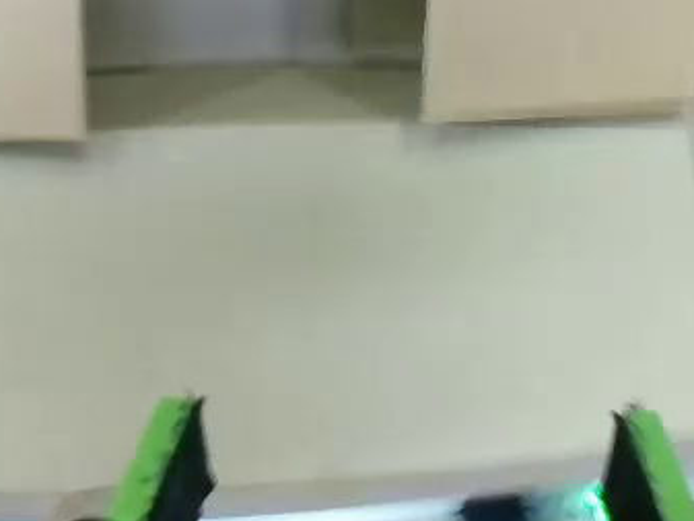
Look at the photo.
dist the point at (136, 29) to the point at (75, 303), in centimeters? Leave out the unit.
12.9

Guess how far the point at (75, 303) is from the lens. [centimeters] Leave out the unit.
31.1

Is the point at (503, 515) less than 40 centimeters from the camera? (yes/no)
no

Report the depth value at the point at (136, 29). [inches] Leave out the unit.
13.0

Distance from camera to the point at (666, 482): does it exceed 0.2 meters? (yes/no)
no

